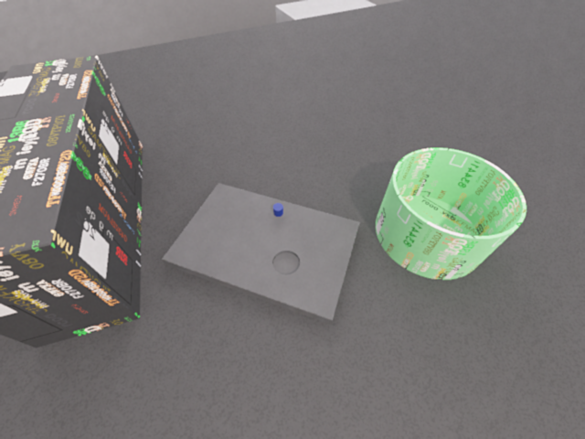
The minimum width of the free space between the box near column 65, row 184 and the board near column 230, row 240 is 2.1cm.
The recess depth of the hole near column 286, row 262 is 0.4cm.
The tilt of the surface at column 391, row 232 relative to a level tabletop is 90 deg.
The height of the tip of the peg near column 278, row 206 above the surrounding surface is 1.0cm.
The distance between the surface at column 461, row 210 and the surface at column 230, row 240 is 23.6cm.
